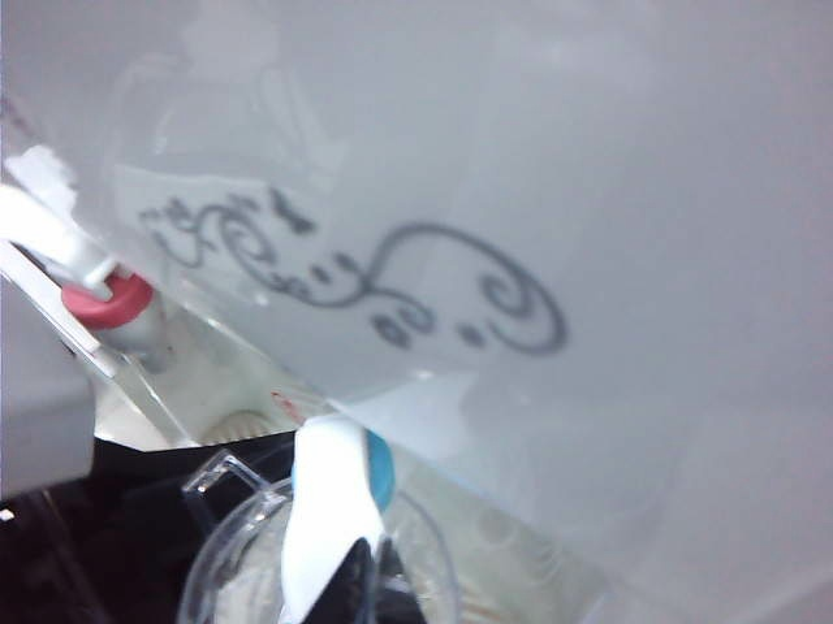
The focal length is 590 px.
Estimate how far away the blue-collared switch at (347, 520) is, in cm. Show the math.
Actual span ≈ 1.8 cm
Opposite edges: (291, 514), (383, 525)
Apparent span = √((383 − 291)² + (525 − 514)²) = 93 px
Distance = focal length × actual span / apparent span = 590 × 1.8 / 93 = 11.4 cm
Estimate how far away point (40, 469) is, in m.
0.123
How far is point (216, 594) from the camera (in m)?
0.191
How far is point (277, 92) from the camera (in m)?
0.061
